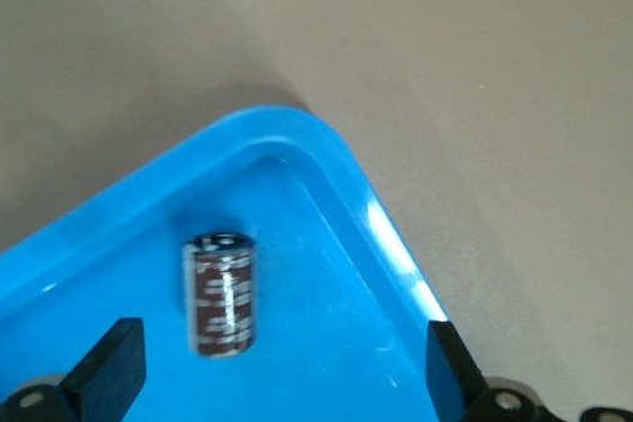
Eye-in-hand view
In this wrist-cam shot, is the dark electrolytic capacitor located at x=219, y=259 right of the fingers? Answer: no
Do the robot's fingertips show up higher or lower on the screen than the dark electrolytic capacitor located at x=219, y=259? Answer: lower
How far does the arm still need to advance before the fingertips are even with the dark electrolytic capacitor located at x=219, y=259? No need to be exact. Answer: 29 millimetres
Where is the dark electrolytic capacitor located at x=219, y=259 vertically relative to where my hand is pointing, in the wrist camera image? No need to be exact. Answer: up 22 millimetres
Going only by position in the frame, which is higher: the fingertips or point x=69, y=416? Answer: the fingertips
